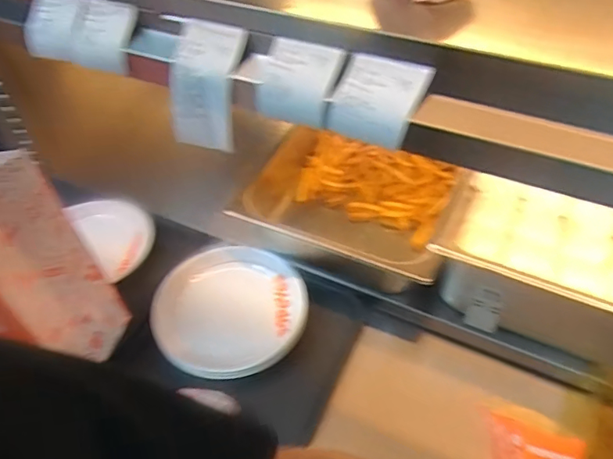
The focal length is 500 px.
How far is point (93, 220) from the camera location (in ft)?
2.928

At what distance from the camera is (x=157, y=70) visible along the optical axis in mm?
604

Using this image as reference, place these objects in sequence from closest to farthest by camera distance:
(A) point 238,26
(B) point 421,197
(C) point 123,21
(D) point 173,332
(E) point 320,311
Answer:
(A) point 238,26 < (C) point 123,21 < (D) point 173,332 < (E) point 320,311 < (B) point 421,197

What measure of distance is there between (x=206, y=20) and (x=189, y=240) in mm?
427

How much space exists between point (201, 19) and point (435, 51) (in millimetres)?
259

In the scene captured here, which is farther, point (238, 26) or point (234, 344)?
point (234, 344)

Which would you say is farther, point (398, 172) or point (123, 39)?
point (398, 172)

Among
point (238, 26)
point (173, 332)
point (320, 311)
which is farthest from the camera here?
point (320, 311)

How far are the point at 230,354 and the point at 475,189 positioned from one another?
1.459 ft

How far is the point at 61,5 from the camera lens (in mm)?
621

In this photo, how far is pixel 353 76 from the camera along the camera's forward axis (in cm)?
51.0

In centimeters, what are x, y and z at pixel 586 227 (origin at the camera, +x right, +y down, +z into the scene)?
(40.9, -0.3, 73.6)

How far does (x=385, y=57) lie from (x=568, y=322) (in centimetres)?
43.1

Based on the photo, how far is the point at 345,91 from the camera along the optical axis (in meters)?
0.516

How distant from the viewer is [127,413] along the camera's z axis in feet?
0.783

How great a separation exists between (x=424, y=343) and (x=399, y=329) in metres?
0.043

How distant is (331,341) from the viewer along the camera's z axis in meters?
0.761

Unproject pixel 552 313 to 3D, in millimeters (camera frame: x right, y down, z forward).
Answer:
(328, 112, 672)

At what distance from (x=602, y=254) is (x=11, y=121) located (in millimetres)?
985

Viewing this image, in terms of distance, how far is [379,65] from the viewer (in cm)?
50.4

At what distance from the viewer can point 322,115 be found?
0.538 m

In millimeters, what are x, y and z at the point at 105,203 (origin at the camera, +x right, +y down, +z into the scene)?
(-358, -47, 895)

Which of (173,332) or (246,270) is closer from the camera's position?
(173,332)
